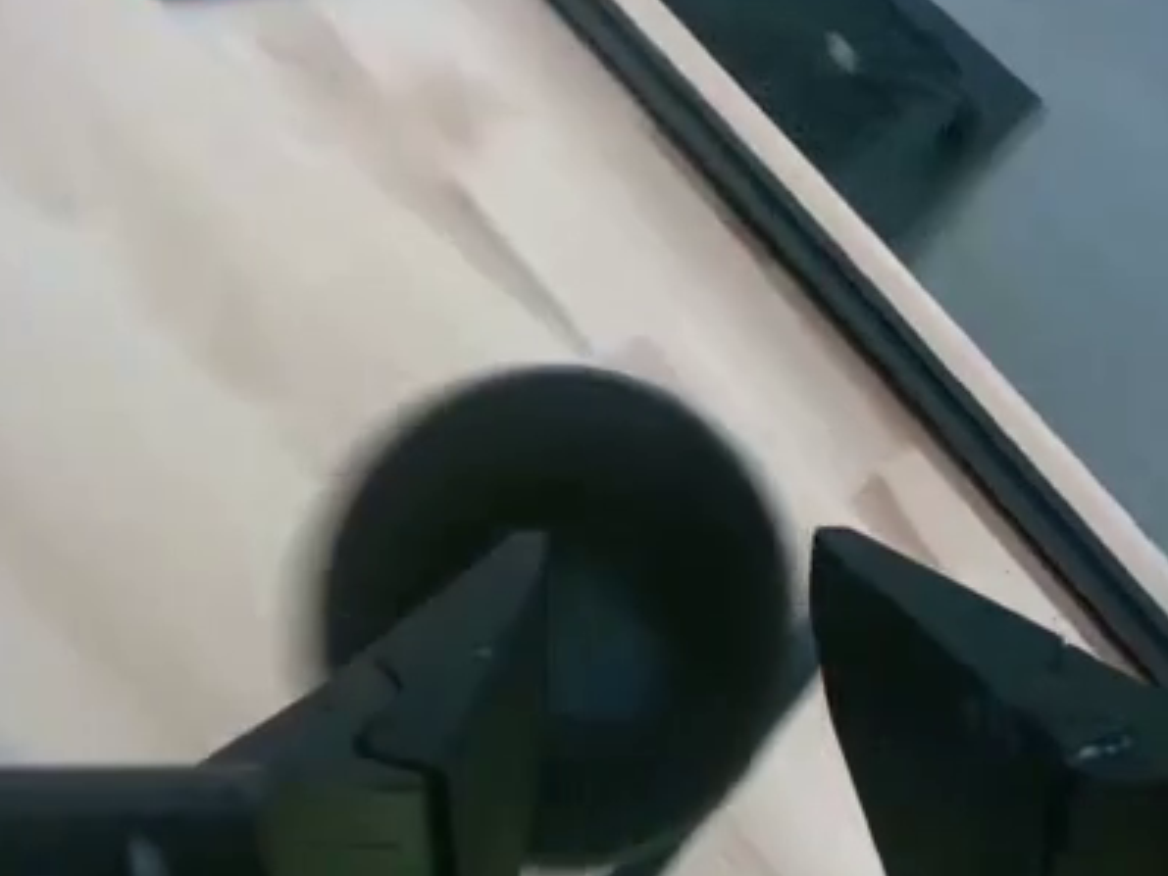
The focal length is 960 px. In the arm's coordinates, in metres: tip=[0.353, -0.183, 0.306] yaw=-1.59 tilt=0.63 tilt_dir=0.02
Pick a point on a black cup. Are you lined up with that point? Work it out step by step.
Black cup: pixel (557, 451)
Spot straight below the gripper: (664, 585)
Offset right in the picture ≈ -0.016 m
Offset up in the picture ≈ 0.021 m
Picture right, in the arm's axes = (cos(yaw), sin(yaw)) = (cos(-1.59), sin(-1.59)) = (-0.019, -1.000)
Picture up, in the arm's axes = (-sin(yaw), cos(yaw)) = (1.000, -0.019)
Move = offset right × picture right + offset up × picture up = -0.016 × (-0.019, -1.000) + 0.021 × (1.000, -0.019) = (0.021, 0.016) m
Goal = tip + move = (0.353, -0.183) + (0.021, 0.016) = (0.374, -0.167) m
Distance to move = √(0.021² + 0.016²) = 0.026 m
Lined up (within 0.02 m)? 0.026 ≥ 0.02, so no
